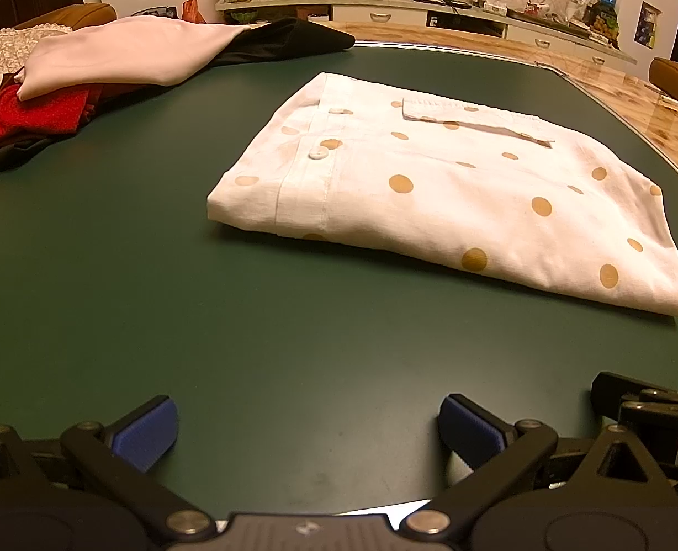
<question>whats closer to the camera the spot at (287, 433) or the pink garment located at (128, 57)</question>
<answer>the spot at (287, 433)</answer>
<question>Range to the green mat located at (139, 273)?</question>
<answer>19.6 centimetres</answer>
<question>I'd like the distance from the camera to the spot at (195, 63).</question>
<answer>40.0 centimetres</answer>
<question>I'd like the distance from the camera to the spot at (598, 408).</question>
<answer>14.6 centimetres</answer>
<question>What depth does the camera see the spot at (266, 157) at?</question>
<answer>23.1 centimetres</answer>
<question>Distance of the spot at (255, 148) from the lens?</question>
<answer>24.2 centimetres</answer>
